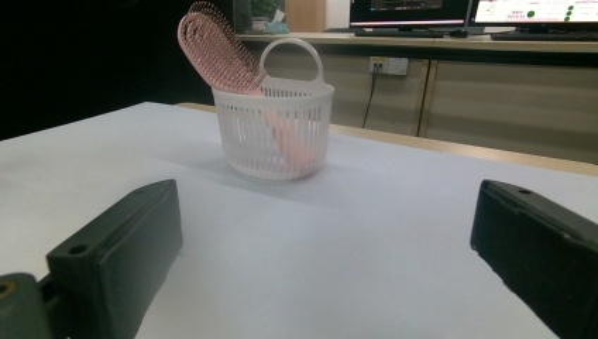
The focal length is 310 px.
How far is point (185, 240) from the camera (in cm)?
25.2
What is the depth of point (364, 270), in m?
0.221
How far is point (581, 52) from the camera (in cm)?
105.8
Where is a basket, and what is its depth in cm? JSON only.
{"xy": [272, 123], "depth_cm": 30.5}
